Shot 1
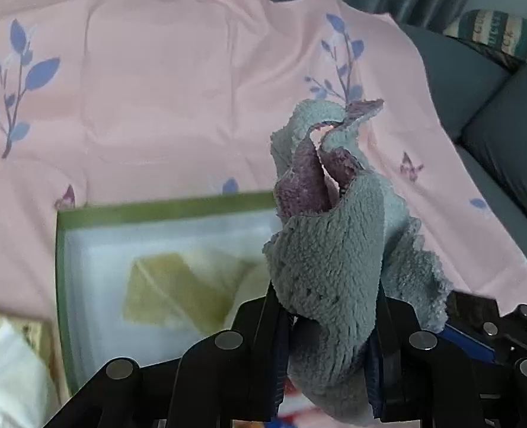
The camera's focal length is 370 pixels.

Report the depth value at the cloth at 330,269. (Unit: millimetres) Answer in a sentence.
Relative to the camera, the cloth at 330,269 sits at a depth of 93 millimeters.
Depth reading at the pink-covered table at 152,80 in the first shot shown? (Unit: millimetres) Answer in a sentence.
From where the picture was taken, the pink-covered table at 152,80 in the first shot shown is about 524 millimeters away.
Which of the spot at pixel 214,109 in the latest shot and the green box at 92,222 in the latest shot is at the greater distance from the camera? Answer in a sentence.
Seen from the camera, of the spot at pixel 214,109 in the latest shot and the green box at 92,222 in the latest shot the further one is the spot at pixel 214,109 in the latest shot.
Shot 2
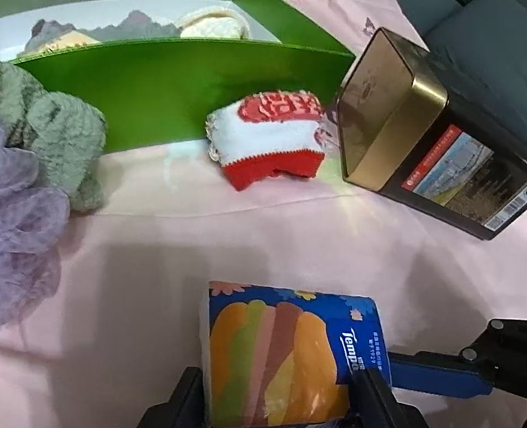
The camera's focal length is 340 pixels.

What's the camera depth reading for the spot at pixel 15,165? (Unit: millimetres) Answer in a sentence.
From the lens, the spot at pixel 15,165 is about 98 millimeters away.
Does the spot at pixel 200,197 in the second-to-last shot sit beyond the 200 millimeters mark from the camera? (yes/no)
Yes
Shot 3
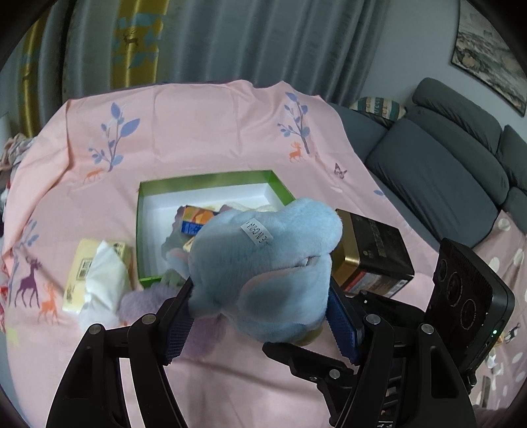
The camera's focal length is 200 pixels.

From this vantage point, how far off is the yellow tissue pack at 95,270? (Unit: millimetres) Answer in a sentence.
The picture puts the yellow tissue pack at 95,270 at a depth of 192 millimeters.
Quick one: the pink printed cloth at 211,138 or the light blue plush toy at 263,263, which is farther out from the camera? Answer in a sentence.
Between the light blue plush toy at 263,263 and the pink printed cloth at 211,138, the one lying at greater depth is the pink printed cloth.
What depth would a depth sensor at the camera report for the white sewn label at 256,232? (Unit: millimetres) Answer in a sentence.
The white sewn label at 256,232 appears at a camera distance of 88 millimeters.
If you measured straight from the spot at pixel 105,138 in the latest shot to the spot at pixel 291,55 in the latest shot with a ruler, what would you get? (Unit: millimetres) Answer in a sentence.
From the spot at pixel 105,138 in the latest shot to the spot at pixel 291,55 in the latest shot it is 981 millimeters.
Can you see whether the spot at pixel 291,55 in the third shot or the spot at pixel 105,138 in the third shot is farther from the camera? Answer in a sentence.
Comparing the spot at pixel 291,55 in the third shot with the spot at pixel 105,138 in the third shot, the object at greater depth is the spot at pixel 291,55 in the third shot.
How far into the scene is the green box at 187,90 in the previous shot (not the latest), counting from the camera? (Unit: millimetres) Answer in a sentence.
From where the picture was taken, the green box at 187,90 in the previous shot (not the latest) is about 176 millimeters away.
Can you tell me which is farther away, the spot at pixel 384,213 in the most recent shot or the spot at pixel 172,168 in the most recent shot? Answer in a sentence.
Comparing the spot at pixel 172,168 in the most recent shot and the spot at pixel 384,213 in the most recent shot, the more distant object is the spot at pixel 384,213 in the most recent shot.
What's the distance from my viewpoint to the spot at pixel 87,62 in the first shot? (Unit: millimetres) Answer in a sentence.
In camera coordinates, the spot at pixel 87,62 in the first shot has a depth of 472 millimeters.
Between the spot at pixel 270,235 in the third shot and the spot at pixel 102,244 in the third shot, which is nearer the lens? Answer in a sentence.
Looking at the spot at pixel 102,244 in the third shot and the spot at pixel 270,235 in the third shot, what sits nearer the lens is the spot at pixel 270,235 in the third shot.
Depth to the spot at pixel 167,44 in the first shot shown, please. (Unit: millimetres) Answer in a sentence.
The depth at the spot at pixel 167,44 in the first shot shown is 516 millimeters.
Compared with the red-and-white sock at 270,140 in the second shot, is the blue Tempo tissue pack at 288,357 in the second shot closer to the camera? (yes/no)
Yes
